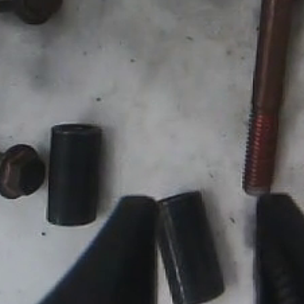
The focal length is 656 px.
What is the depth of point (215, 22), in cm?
22.0
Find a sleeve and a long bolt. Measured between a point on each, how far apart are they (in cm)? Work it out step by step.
Sleeve: pixel (190, 248), depth ≈ 21.1 cm
Long bolt: pixel (272, 75), depth ≈ 20.2 cm
Offset across the image ≈ 6.1 cm
Depth offset = 21.1 − 20.2 = 0.9 cm
Total distance = √(offset across the image² + depth offset²) = √(6.1² + 0.9²) = 6.2 cm
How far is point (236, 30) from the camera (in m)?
0.22
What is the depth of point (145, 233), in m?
0.10
